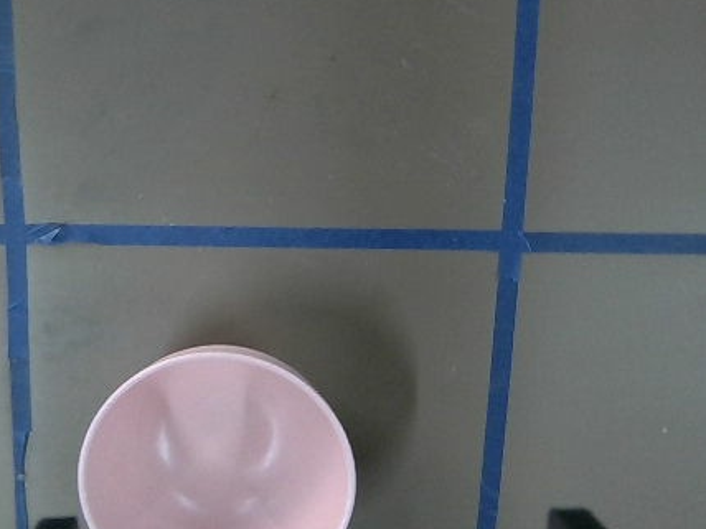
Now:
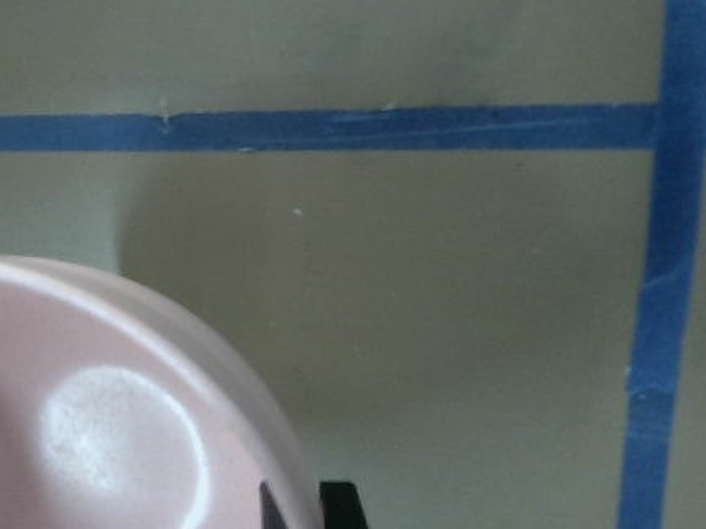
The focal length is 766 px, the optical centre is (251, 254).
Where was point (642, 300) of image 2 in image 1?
[9, 314]
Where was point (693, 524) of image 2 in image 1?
[47, 423]
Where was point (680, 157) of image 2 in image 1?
[15, 248]
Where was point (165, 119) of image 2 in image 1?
out of view
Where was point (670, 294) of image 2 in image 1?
[20, 310]
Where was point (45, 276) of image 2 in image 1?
out of view
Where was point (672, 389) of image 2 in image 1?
[27, 356]
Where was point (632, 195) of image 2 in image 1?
out of view
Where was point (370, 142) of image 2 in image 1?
out of view
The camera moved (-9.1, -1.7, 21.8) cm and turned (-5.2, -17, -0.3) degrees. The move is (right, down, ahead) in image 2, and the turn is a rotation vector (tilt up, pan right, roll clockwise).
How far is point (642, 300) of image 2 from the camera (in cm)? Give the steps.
Match in image 1: (9, 314)
Lens distortion: small
With the camera's turn undone = (9, 314) rotated by (5.2, 17, 0.3) degrees = (244, 242)
Parallax in x = 244 - 642 = -398 px
Pixels from centre = 244 - 251 = -7 px
Depth = (focal length * move right - pixels from centre * move ahead) / parallax = (766 * (-9.1) - (-7) * 21.8) / (-398) = (-6970.6 - (-152.6)) / (-398) = -6818 / (-398) = 17.1 cm
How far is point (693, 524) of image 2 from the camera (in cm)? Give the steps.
Match in image 1: (47, 423)
Lens distortion: small
With the camera's turn undone = (47, 423) rotated by (5.2, 17, 0.3) degrees = (280, 346)
Parallax in x = 280 - 693 = -413 px
Pixels from centre = 280 - 251 = 29 px
Depth = (focal length * move right - pixels from centre * move ahead) / parallax = (766 * (-9.1) - 29 * 21.8) / (-413) = (-6970.6 - 632.2) / (-413) = -7602.8 / (-413) = 18.4 cm
